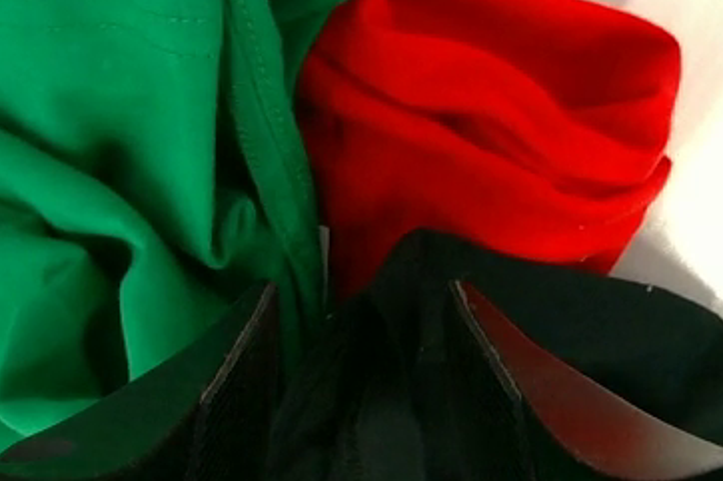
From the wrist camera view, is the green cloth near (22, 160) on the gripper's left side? Yes
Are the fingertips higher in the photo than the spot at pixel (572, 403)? Yes
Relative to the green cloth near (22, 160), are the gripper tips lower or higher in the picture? Lower
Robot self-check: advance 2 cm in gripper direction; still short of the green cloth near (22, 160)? Yes
